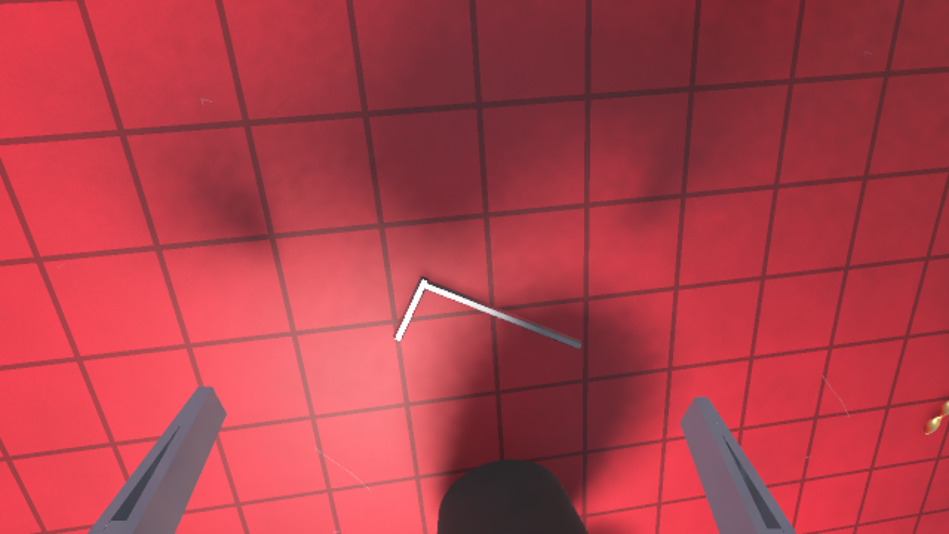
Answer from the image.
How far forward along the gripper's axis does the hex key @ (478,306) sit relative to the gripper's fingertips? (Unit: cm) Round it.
5
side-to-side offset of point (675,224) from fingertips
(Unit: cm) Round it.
right 7
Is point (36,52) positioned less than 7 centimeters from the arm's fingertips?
No
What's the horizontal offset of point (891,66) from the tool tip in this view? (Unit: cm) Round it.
right 14
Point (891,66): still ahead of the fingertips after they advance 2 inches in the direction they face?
Yes
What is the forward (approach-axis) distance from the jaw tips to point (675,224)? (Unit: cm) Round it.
7
